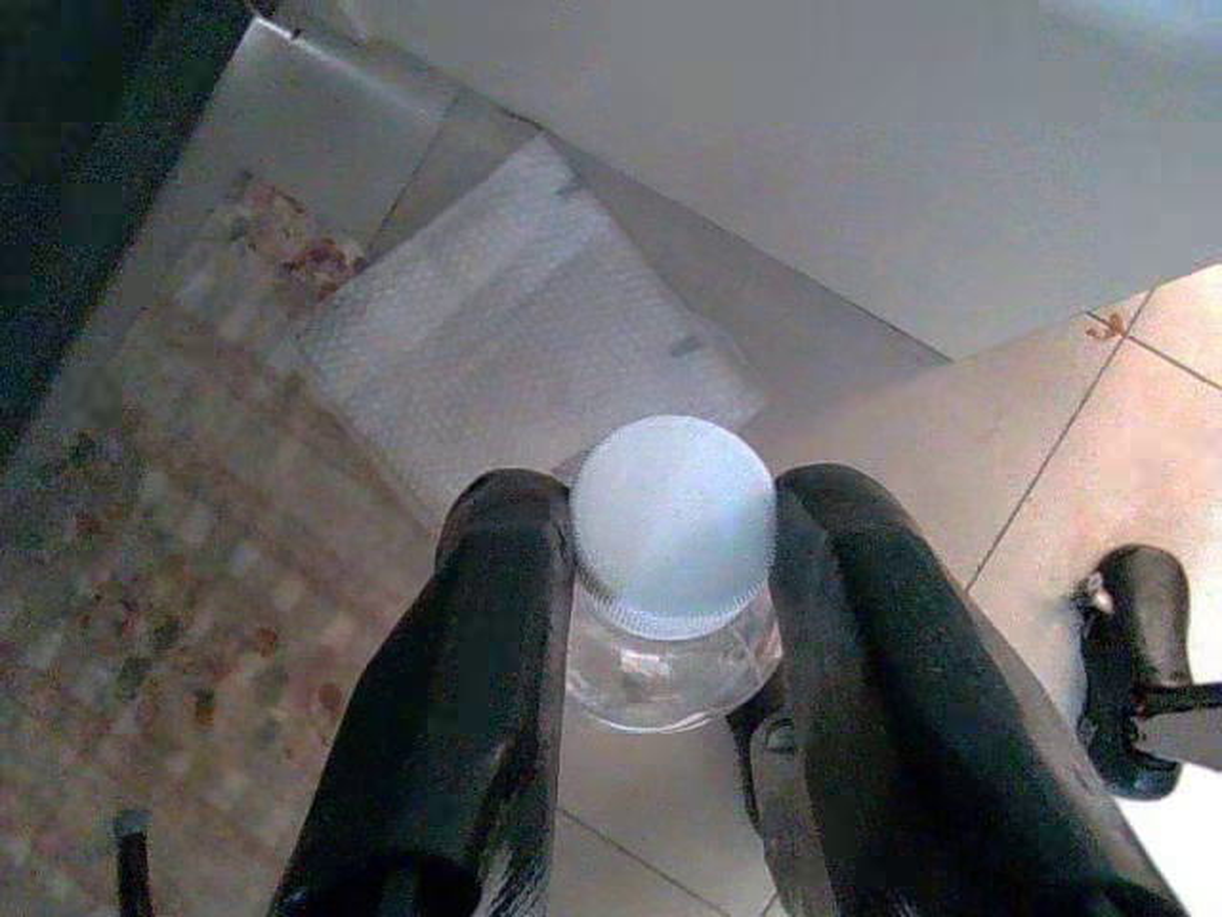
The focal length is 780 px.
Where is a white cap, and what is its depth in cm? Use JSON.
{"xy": [673, 497], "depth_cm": 9.6}
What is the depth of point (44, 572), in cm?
69.8
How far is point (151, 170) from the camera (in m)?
0.669
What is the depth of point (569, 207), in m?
0.653
